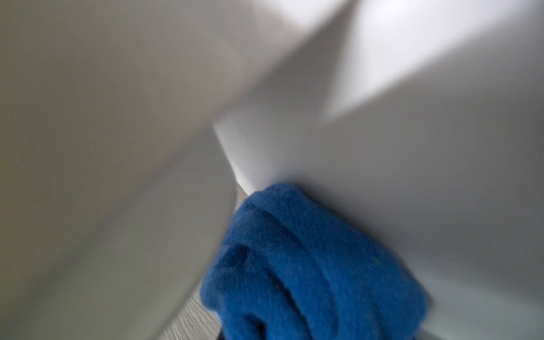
the point at (263, 268) z-depth	3.1 inches.
the point at (262, 270) z-depth	3.1 inches.
the point at (274, 296) z-depth	2.9 inches.
the point at (263, 268) to the point at (274, 296) straight line	0.4 inches.
